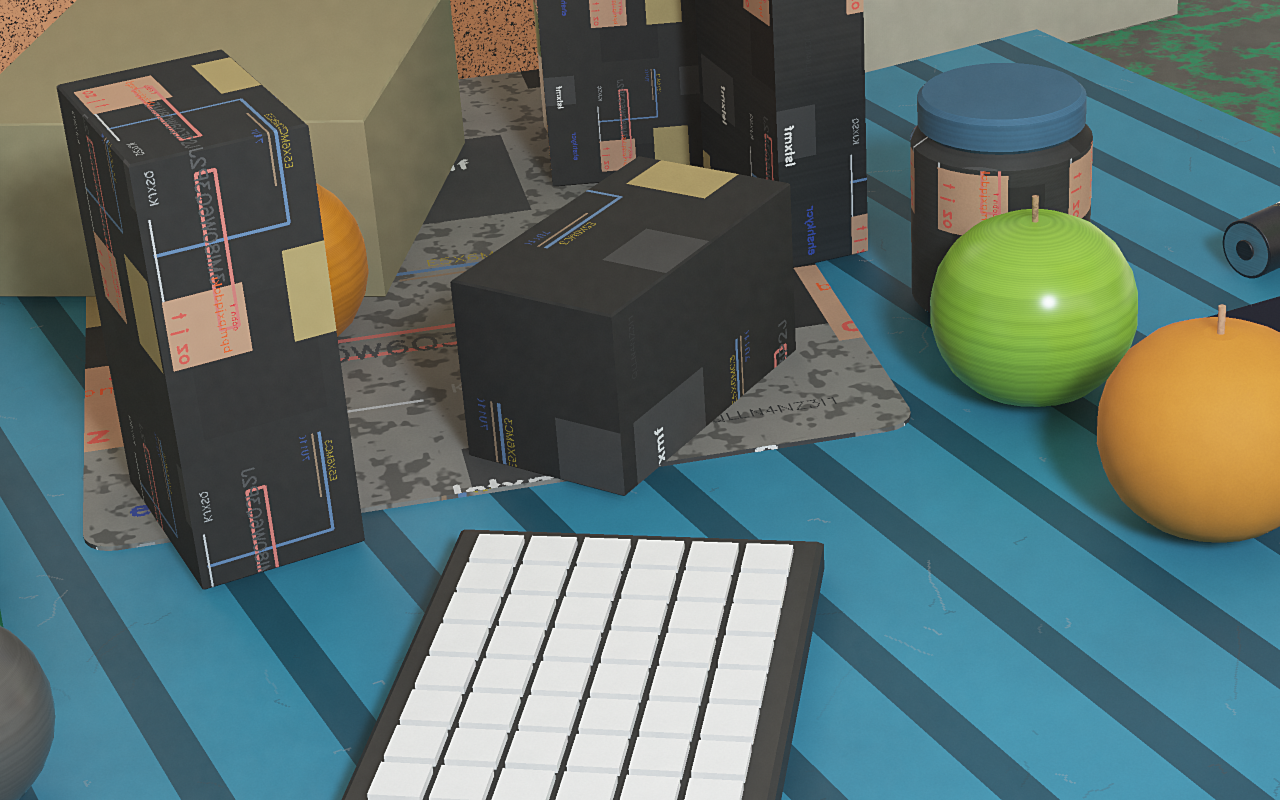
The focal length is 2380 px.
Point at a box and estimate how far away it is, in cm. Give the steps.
Location: (215, 311)
Endpoints: (173, 60), (269, 569)
Size in the image = √((269 − 173)² + (569 − 60)²) = 518 px
Actual size ≈ 18.5 cm
Depth = focal length × actual size / size in the image = 2380 × 18.5 / 518 = 85.0 cm
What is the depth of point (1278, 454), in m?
0.793
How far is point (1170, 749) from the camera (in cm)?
73.2
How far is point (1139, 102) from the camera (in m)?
1.206
